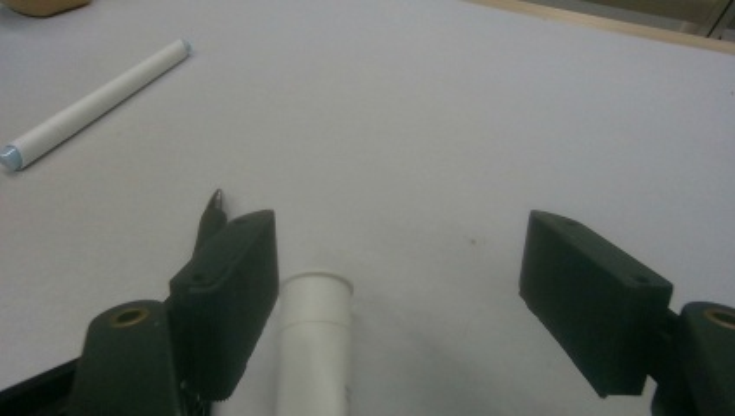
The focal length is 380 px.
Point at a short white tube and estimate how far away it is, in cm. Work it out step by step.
Position in the image: (314, 345)
Edge pixels: (280, 343), (349, 345)
Span in pixels = √((349 − 280)² + (345 − 343)²) = 69 px
Physical span ≈ 2.1 cm
Depth = focal length × physical span ÷ span in pixels = 380 × 2.1 ÷ 69 = 11.6 cm
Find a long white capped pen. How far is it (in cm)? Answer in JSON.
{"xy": [94, 104], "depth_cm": 22.6}
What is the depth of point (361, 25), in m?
0.314
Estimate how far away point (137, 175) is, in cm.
19.5
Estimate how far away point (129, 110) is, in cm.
23.5
